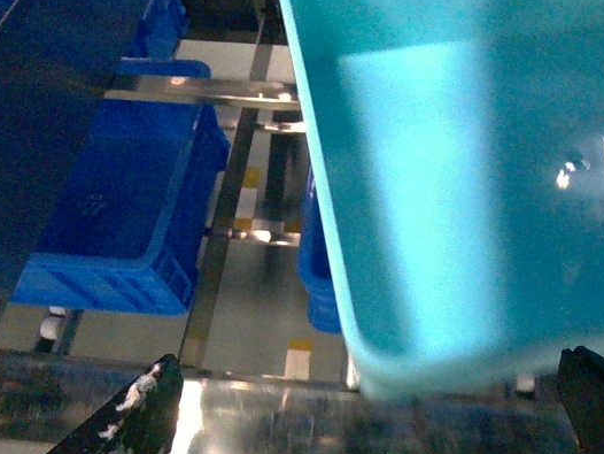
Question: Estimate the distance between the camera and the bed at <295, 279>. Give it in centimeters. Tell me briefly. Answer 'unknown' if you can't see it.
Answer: unknown

